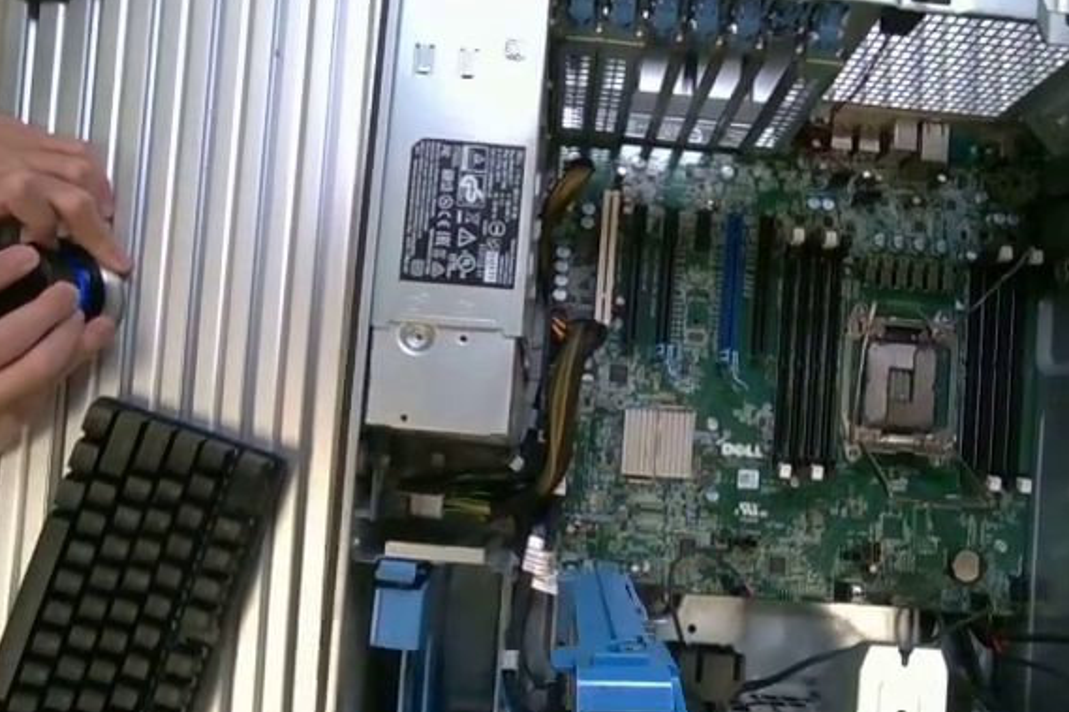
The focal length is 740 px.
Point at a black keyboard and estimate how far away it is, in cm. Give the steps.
Pixel: (162, 510)
Endpoints: (7, 627), (192, 700)
Span in pixels = √((192 − 7)² + (700 − 627)²) = 199 px
Actual span ≈ 12.2 cm
Depth = focal length × actual span / span in pixels = 740 × 12.2 / 199 = 45.4 cm
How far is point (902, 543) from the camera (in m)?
0.48
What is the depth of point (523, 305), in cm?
32.8
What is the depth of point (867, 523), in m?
0.48
